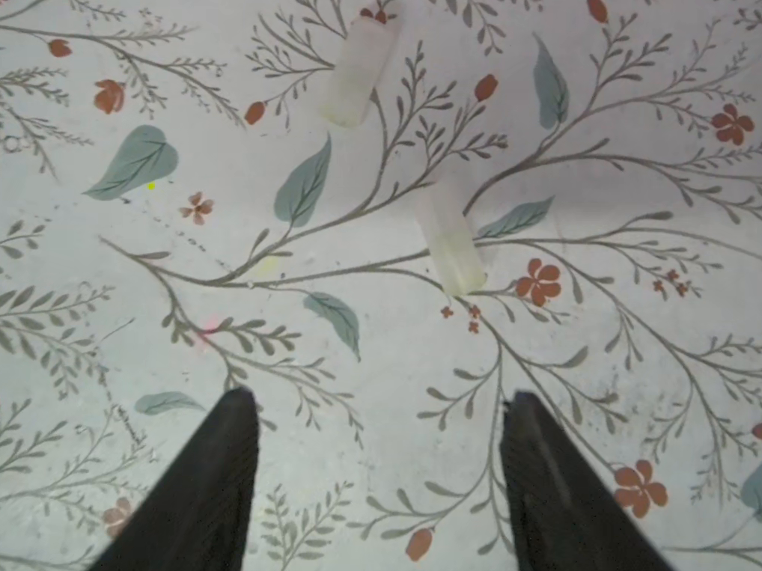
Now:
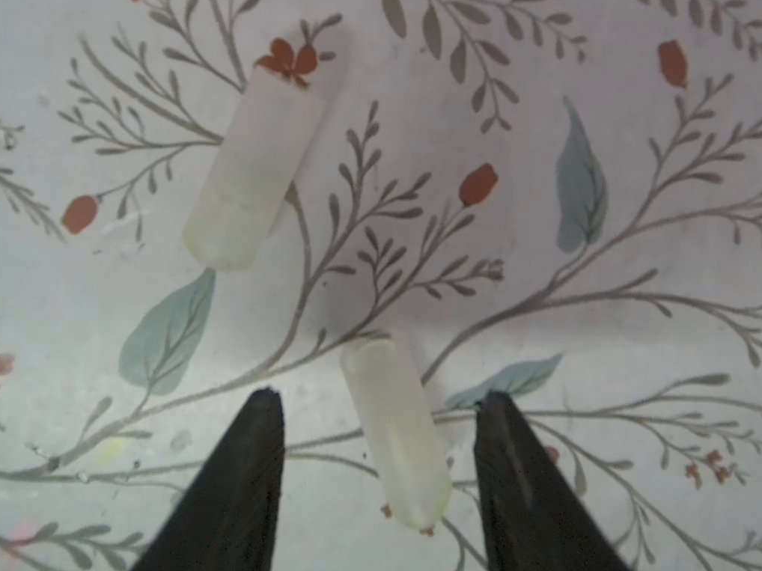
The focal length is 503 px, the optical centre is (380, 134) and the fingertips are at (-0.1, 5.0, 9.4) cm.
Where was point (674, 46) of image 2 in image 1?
out of view
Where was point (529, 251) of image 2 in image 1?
[522, 128]
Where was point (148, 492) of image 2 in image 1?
[289, 296]
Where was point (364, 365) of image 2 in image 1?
[424, 200]
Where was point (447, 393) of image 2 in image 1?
[479, 225]
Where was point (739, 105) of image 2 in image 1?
[645, 32]
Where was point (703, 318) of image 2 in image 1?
[646, 171]
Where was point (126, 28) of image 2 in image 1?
[282, 7]
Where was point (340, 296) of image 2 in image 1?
[406, 160]
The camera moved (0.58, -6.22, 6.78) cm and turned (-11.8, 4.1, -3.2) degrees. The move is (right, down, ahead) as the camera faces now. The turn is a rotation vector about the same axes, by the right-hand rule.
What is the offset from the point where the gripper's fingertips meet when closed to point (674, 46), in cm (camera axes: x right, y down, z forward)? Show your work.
Same point in image 1: out of view, so can't triangulate
Depth by eye ≈ 11.1 cm
Right of the camera = (x − centre x) × depth / focal length = (674 − 380) × 11.1 / 503 = 6.5 cm
Down from the camera = (y − centre y) × depth / focal length = (46 − 134) × 11.1 / 503 = -1.9 cm
Offset = (right, down, depth) − fingertips = (6.5, -1.9, 11.1) − (-0.1, 5.0, 9.4) = (6.6, -6.9, 1.7) cm
Between the fingers? no
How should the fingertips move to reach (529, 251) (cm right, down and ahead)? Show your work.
Same point in image 1: (522, 128)
Lens distortion: small
Without the rotation = (522, 128) rotated by (11.8, -4.1, 3.2) degrees = (489, 31)
Disparity in y = 31 − 251 = -220 px
Pixels from centre = 31 − 134 = -103 px
Depth = (focal length × move down − pixels from centre × move ahead) / disparity = (503 × (-6.22) − (-103) × 6.78) / (-220) = (-3128.66 − (-698.34)) / (-220) = -2430.32 / (-220) = 11.0 cm
Right of the camera ≈ 3.3 cm
Down from the camera ≈ 2.4 cm
Offset = (right, down, depth) − fingertips = (3.3, 2.4, 11.0) − (-0.1, 5.0, 9.4) = (3.4, -2.6, 1.6) cm
Between the fingers? no
